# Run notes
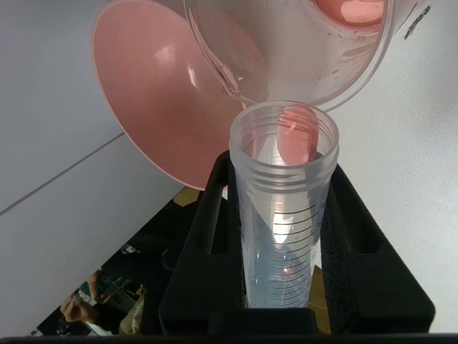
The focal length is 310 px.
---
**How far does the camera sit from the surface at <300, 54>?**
Roughly 22.4 cm

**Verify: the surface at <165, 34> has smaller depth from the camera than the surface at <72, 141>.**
Yes

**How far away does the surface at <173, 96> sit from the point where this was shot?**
Roughly 29.4 cm

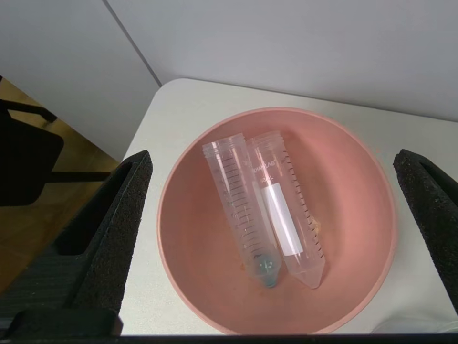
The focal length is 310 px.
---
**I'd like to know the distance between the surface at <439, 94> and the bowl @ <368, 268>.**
Roughly 16.4 cm

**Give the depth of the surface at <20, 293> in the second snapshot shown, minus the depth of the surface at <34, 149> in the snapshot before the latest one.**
-27.0 cm

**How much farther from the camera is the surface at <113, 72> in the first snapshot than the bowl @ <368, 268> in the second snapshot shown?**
8.2 cm

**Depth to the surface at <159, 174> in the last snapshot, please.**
Roughly 31.3 cm

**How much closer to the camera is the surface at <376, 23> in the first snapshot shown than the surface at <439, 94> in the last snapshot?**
6.6 cm

